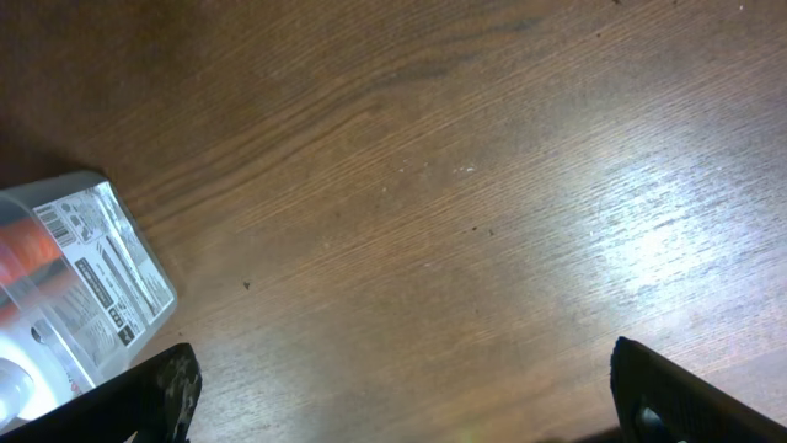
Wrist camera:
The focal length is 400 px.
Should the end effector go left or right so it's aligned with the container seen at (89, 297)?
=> left
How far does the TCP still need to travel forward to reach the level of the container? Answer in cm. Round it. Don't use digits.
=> ten centimetres
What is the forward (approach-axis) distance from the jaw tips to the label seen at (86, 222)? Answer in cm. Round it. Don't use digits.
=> fourteen centimetres
